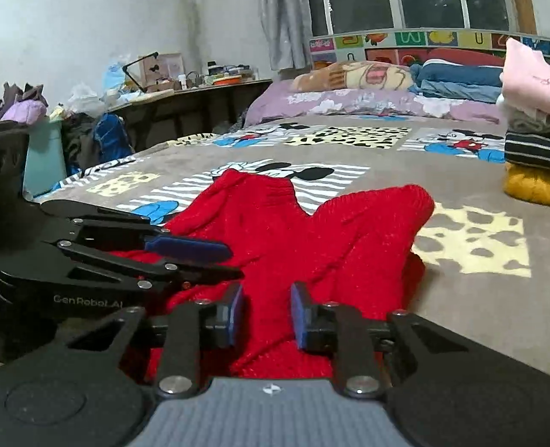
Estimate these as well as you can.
Depth of the point at <251, 65> minus depth of the point at <126, 281>?
a) 182.0 centimeters b) 109.5 centimeters
Answer:
a)
Depth of the point at <257, 52> minus depth of the point at <404, 165>?
a) 141.6 centimeters b) 232.6 centimeters
Answer:
a)
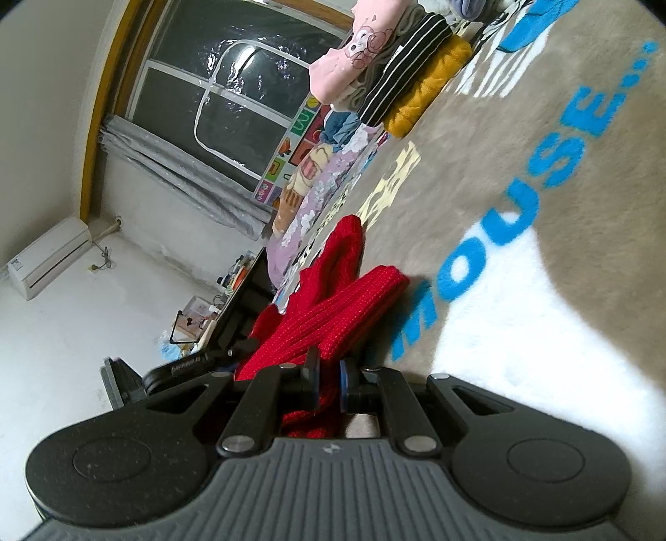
Depth of the point at <123, 113> minus depth of the point at <138, 49>?
a) 69.2 centimeters b) 15.7 centimeters c) 7.5 centimeters d) 32.9 centimeters
Answer:
d)
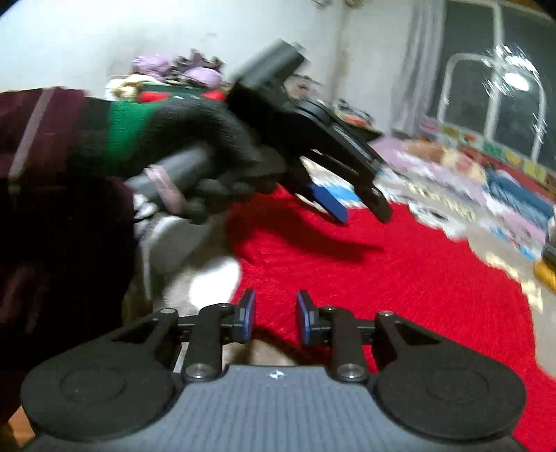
Depth of the point at <222, 26> minus depth of the point at <338, 132>?
a) 120.4 centimeters b) 228.7 centimeters c) 63.4 centimeters d) 33.3 centimeters
Answer:
a)
